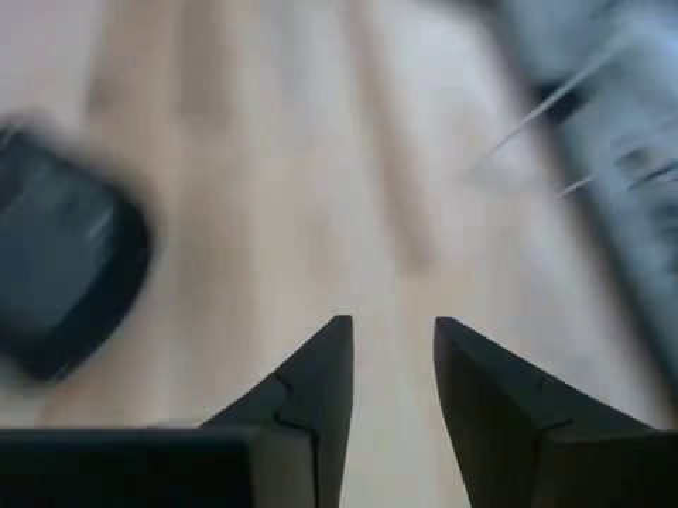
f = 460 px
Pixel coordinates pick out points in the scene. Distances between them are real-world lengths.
[INFO] distance the point at x=577, y=198 to the point at x=246, y=229: 32.4 centimetres
[INFO] distance the point at x=105, y=313 to the point at x=37, y=474: 14.8 centimetres
[INFO] distance the point at x=263, y=196 to the point at x=382, y=244: 7.6 centimetres
[INFO] camera depth of the point at x=382, y=244: 27.8 centimetres
[INFO] the point at x=577, y=198 distance to camera: 41.8 centimetres
[INFO] the point at x=369, y=74/the point at x=37, y=474 farther from lens: The point at x=369, y=74
[INFO] the point at x=246, y=229 depth value: 24.0 centimetres
[INFO] farther from lens, the point at x=263, y=196 or the point at x=105, y=313: The point at x=263, y=196
